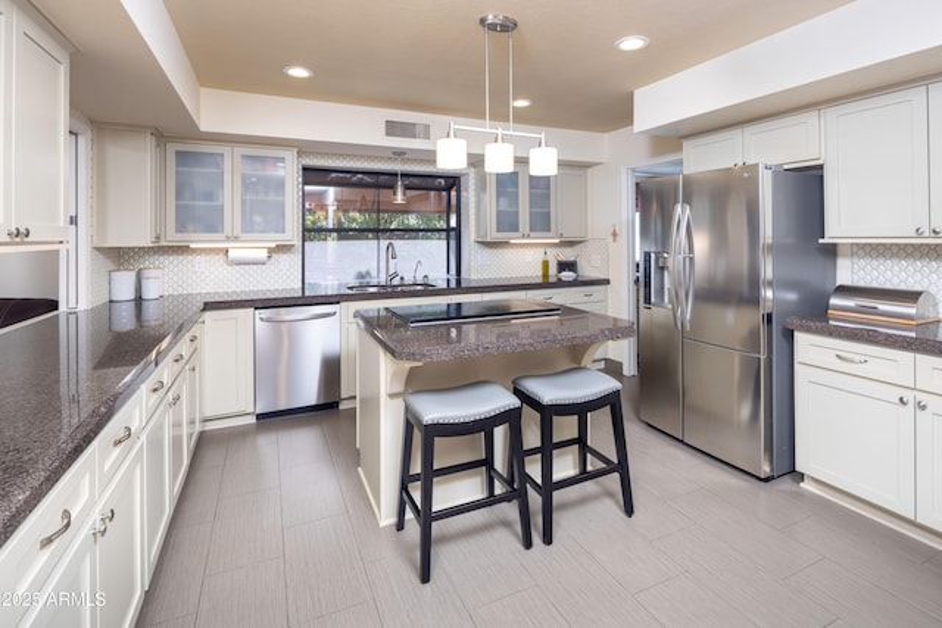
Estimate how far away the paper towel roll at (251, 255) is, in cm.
408.2
